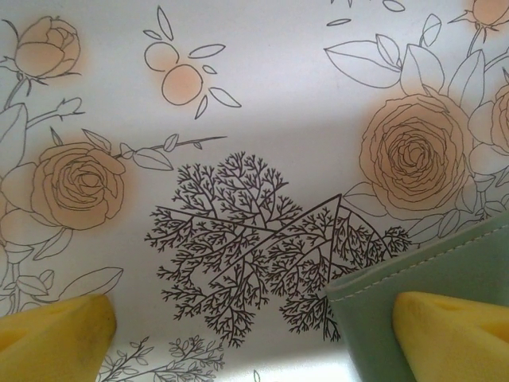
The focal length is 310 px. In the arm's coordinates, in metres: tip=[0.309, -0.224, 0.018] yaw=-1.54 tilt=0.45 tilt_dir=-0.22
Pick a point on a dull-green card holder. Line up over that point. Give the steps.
Dull-green card holder: pixel (465, 266)
Where the gripper would land: (261, 299)
Error right in the picture ≈ 0.058 m
Error up in the picture ≈ 0.012 m
Picture right, in the arm's axes = (cos(yaw), sin(yaw)) = (cos(-1.54), sin(-1.54)) = (0.031, -1.000)
Picture up, in the arm's axes = (-sin(yaw), cos(yaw)) = (1.000, 0.031)
Move = error right × picture right + error up × picture up = 0.058 × (0.031, -1.000) + 0.012 × (1.000, 0.031) = (0.014, -0.058) m
Target = tip + move = (0.309, -0.224) + (0.014, -0.058) = (0.323, -0.282) m
Distance to move = √(0.014² + (-0.058)²) = 0.060 m
Lined up before moving (within 0.02 m)? 0.060 ≥ 0.02, so no
